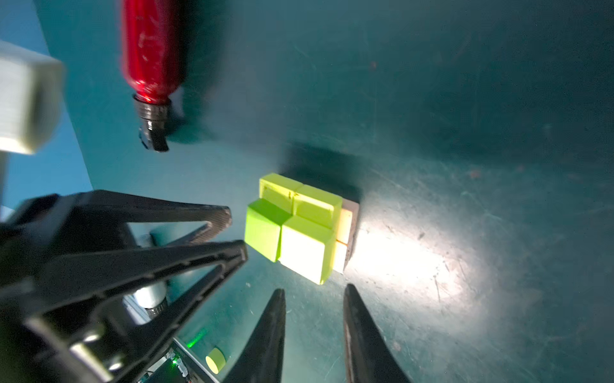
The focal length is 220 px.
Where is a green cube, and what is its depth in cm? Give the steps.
Location: (267, 217)
Opposite edges: (258, 251), (271, 203)
Size in the image = √((271 − 258)² + (251 − 203)²) = 50 px
True size ≈ 3.3 cm
Depth = focal length × true size / size in the image = 220 × 3.3 / 50 = 14.5 cm
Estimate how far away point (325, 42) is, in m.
0.136
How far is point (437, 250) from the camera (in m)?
0.133
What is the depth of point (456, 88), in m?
0.108
